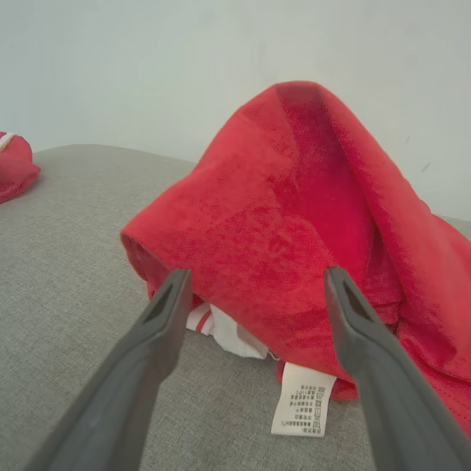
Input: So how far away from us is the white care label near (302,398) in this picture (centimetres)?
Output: The white care label near (302,398) appears at a camera distance of 15.7 centimetres.
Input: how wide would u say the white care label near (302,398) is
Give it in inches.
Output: Width-wise, the white care label near (302,398) comes in at 1.0 inches.
